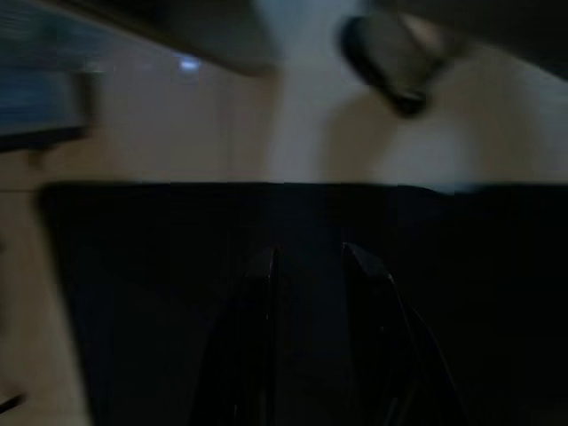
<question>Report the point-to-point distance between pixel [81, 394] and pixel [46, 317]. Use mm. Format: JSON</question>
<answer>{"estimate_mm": 207}</answer>
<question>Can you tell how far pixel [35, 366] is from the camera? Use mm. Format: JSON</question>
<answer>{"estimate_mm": 813}</answer>
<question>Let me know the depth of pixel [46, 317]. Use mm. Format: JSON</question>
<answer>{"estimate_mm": 780}</answer>
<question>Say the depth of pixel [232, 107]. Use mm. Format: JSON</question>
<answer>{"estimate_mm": 629}</answer>
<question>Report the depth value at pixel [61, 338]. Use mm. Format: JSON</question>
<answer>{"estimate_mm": 798}</answer>
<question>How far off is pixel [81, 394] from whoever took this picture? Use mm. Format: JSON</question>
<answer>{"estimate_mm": 827}</answer>
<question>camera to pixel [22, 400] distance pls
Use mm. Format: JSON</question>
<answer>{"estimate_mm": 843}</answer>
